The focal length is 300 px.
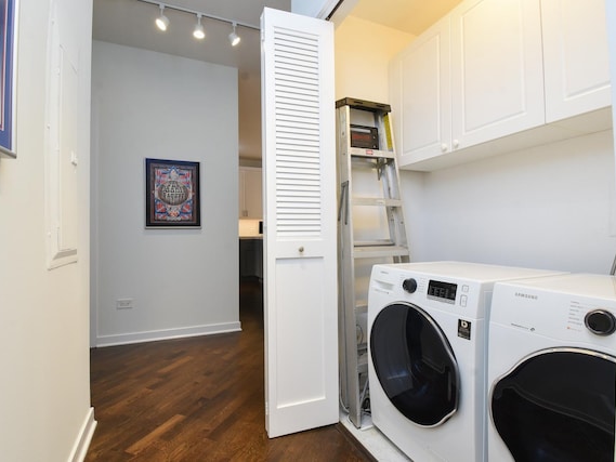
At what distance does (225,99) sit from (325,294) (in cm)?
251

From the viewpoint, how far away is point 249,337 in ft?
9.98

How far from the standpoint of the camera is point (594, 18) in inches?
46.6

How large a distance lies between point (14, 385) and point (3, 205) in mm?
503

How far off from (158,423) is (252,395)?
57 cm

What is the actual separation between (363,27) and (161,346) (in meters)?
3.09

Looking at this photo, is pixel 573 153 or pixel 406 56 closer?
pixel 573 153

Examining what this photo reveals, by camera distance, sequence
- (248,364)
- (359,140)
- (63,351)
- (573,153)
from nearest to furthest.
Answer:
1. (63,351)
2. (573,153)
3. (359,140)
4. (248,364)

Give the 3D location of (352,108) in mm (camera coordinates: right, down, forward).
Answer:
(289, -815, 2039)

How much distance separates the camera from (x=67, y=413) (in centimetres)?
122

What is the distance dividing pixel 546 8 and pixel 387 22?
1103 millimetres

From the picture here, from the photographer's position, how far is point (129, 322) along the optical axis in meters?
2.81

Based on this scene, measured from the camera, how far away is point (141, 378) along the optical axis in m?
2.15

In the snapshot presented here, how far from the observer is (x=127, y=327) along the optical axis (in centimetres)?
280

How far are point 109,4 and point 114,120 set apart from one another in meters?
0.91

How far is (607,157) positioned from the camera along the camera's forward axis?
4.66ft

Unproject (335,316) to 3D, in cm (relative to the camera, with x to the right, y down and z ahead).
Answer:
(15, 48, 173)

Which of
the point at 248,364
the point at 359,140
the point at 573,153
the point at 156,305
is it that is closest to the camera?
the point at 573,153

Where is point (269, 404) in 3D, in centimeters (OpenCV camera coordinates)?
(-21, 90, 156)

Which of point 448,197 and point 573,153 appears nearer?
point 573,153

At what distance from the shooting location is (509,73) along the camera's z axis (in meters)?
1.48

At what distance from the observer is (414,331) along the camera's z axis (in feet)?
4.42
